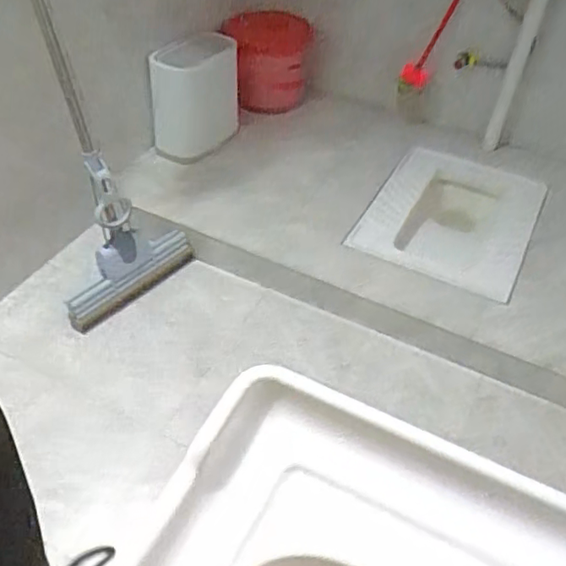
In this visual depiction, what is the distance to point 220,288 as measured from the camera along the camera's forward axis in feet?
5.53

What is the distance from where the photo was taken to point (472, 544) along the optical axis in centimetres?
38.0

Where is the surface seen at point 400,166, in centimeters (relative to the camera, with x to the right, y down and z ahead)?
(39.7, -39.4, 199.6)

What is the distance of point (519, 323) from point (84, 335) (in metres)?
1.12

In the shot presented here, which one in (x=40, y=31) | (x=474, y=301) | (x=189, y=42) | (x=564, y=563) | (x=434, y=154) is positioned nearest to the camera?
(x=564, y=563)

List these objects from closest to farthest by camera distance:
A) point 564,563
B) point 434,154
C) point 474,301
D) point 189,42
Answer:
1. point 564,563
2. point 474,301
3. point 189,42
4. point 434,154

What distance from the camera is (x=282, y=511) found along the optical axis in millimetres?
398

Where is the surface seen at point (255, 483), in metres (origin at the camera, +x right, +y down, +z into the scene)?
(-0.019, 0.136, 0.400)

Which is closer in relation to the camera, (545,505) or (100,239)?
(545,505)

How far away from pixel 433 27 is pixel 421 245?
0.75 metres

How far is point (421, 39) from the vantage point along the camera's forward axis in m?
1.96

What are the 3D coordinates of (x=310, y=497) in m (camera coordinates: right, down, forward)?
(0.019, 0.147, 0.402)

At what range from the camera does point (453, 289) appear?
5.028 ft

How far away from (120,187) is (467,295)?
3.479 ft

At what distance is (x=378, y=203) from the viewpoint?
6.116ft

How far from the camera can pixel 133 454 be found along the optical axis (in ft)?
4.12

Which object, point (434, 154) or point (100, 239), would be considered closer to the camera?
point (100, 239)

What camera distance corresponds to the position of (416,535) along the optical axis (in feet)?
1.28

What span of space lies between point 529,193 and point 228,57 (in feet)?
3.45

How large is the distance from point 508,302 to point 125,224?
102.9cm

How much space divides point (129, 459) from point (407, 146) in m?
1.42

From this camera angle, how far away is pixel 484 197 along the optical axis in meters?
1.97

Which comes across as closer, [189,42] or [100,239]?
[100,239]
